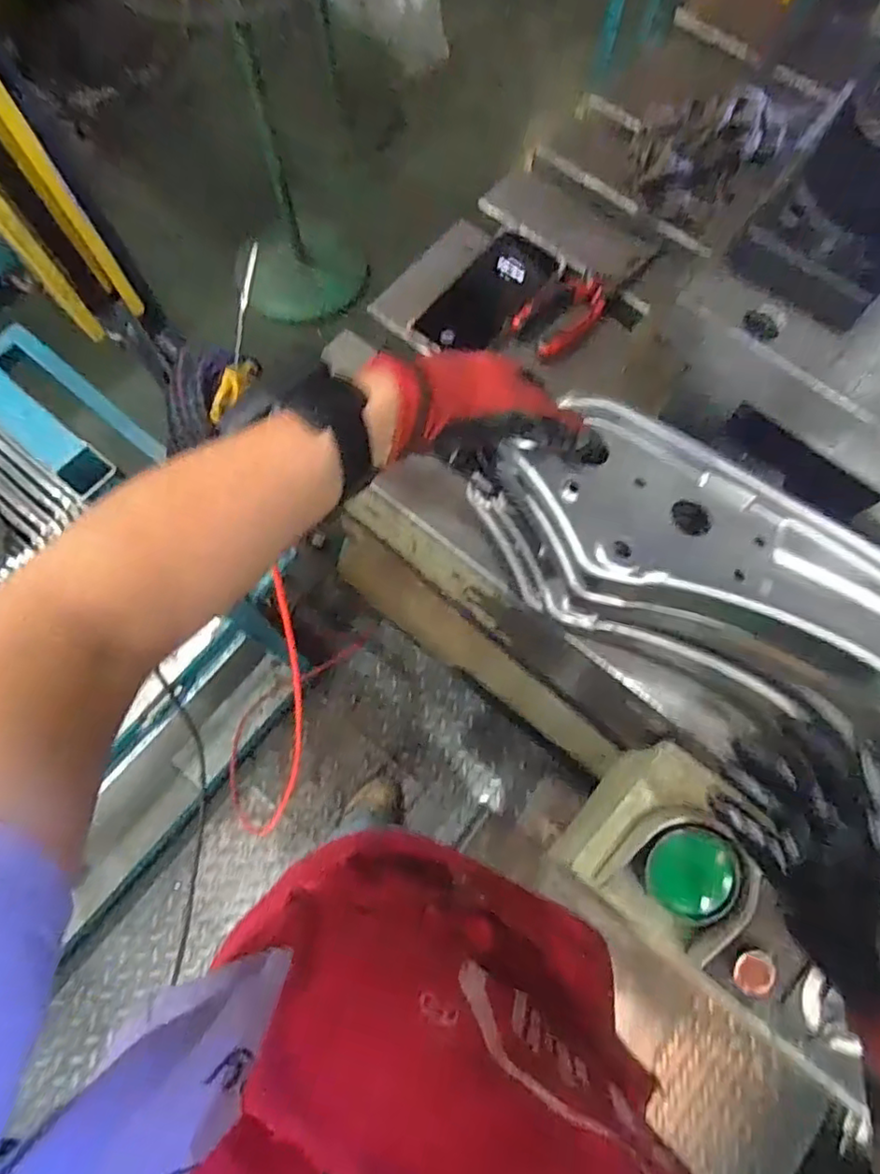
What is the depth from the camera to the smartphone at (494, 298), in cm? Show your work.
Edge pixels: (535, 244), (439, 348)
Actual size across the view ≈ 13.9 cm
Apparent size = √((535 - 439)² + (348 - 244)²) = 142 px
Focal length ≈ 610 px
Depth = focal length · actual size / apparent size = 610 · 13.9 / 142 = 59.7 cm
